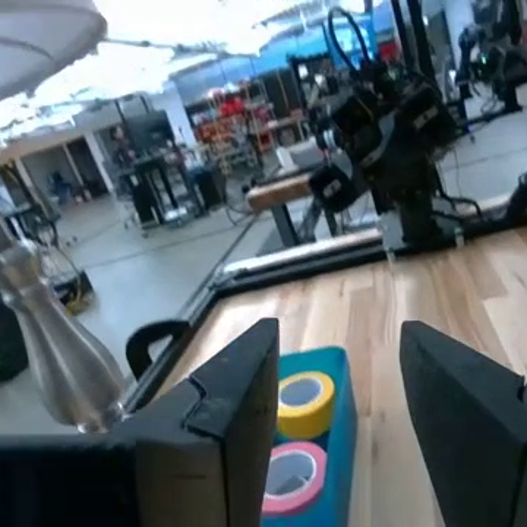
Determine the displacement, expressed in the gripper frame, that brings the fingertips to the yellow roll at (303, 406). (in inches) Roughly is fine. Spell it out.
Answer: Zero inches to the left, seven inches down and nine inches forward.
